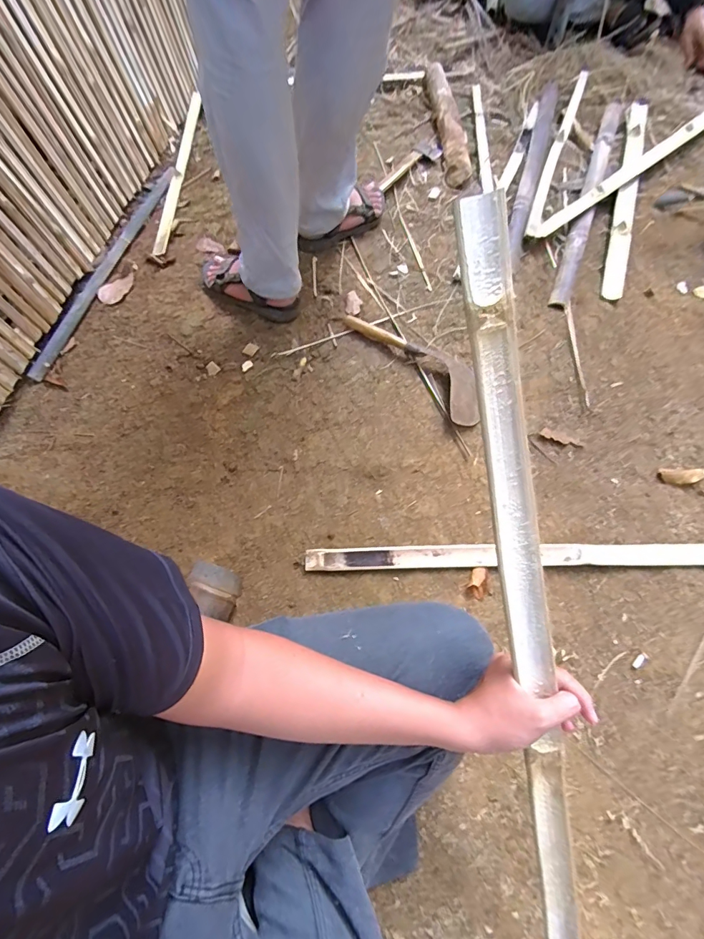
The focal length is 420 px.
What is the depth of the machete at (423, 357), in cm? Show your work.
Edge pixels: (349, 314), (474, 427)
Physical size: about 37.5 cm
Size in the image = sqrt((474 - 349)^2 + (427 - 314)^2) = 169 px
Distance from the camera = focal length * physical size / size in the image = 420 * 37.5 / 169 = 93.2 cm
